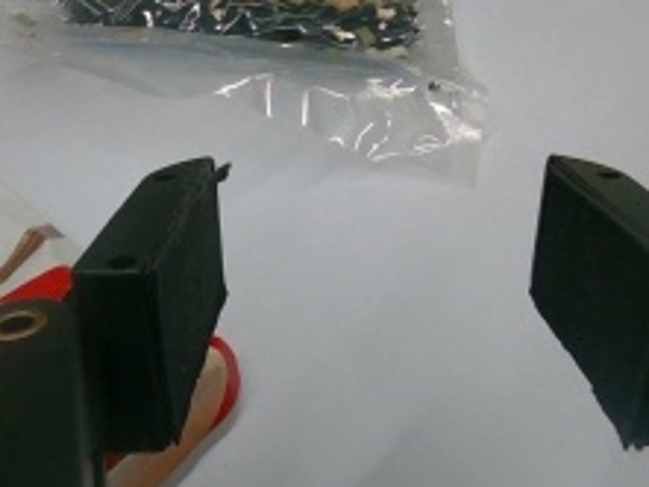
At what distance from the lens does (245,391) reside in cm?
16.4

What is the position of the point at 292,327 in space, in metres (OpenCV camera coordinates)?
(-0.009, 0.023, 0.176)

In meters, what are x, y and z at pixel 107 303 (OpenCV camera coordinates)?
(-0.026, 0.007, 0.078)

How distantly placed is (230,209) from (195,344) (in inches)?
4.29

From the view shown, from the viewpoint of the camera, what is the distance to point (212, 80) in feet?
0.658

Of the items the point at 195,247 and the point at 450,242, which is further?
the point at 450,242

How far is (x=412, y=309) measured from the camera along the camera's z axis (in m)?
0.182

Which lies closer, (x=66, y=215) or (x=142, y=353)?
(x=142, y=353)

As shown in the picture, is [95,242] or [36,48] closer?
[95,242]

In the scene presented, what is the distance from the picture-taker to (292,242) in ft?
0.635

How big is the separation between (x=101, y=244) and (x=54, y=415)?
0.087 ft

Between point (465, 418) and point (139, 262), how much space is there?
112 millimetres

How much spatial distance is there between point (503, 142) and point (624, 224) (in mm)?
148

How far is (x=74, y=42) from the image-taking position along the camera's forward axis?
21.6 centimetres

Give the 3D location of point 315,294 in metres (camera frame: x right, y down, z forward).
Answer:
(-0.002, 0.015, 0.182)

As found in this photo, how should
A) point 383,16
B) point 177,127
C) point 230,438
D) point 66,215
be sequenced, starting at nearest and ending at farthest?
1. point 230,438
2. point 66,215
3. point 177,127
4. point 383,16

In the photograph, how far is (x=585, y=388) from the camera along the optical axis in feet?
0.560

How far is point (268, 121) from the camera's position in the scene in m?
0.224

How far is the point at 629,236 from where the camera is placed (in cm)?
8.2

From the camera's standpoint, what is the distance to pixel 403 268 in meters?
0.190

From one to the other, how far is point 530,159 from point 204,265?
0.510 ft

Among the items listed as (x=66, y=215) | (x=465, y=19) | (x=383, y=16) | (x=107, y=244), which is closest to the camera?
(x=107, y=244)

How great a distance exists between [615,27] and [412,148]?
0.130 meters
